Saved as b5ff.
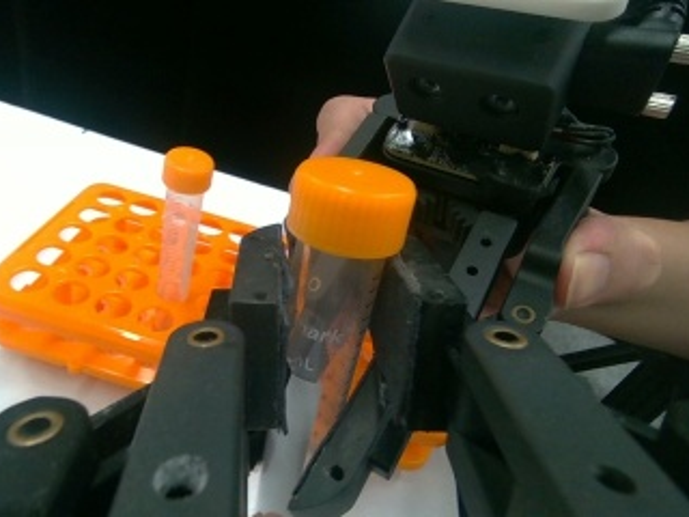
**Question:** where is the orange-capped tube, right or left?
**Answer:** left

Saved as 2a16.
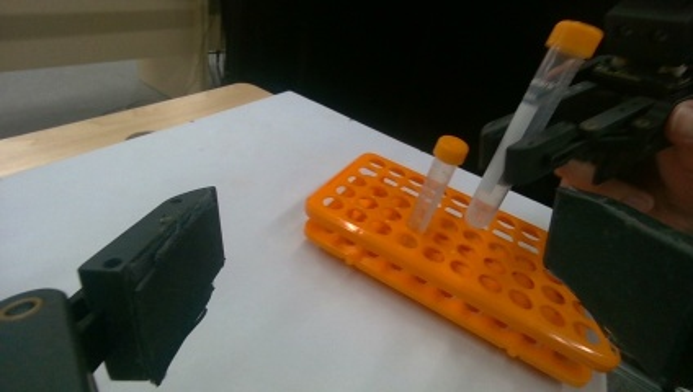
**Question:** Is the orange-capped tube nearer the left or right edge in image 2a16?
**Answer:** right

